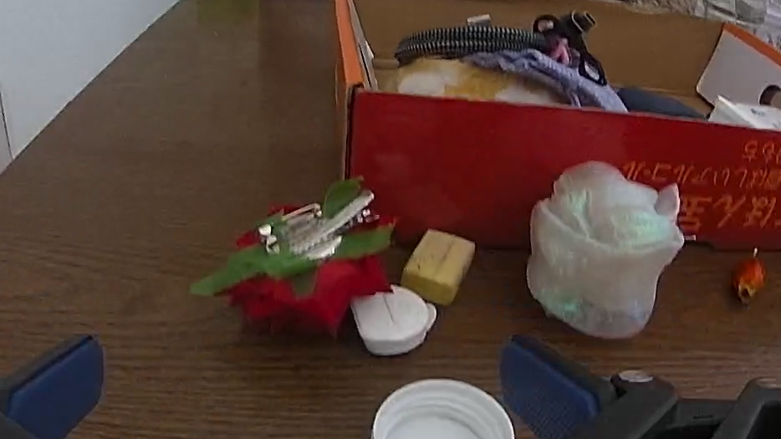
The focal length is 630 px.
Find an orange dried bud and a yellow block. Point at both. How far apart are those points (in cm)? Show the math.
Orange dried bud: pixel (750, 278), depth ≈ 23.1 cm
Yellow block: pixel (437, 265), depth ≈ 23.9 cm
Difference in the image plane ≈ 15.3 cm
Depth difference = 23.9 - 23.1 = 0.8 cm
Straight-line distance = √(difference in the image plane² + depth difference²) = √(15.3² + 0.8²) = 15.3 cm
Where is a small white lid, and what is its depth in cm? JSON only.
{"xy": [391, 319], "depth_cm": 21.2}
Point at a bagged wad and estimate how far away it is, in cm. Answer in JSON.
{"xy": [600, 249], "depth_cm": 19.4}
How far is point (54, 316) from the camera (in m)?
0.23
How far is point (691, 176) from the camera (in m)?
0.24
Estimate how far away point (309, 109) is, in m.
0.40
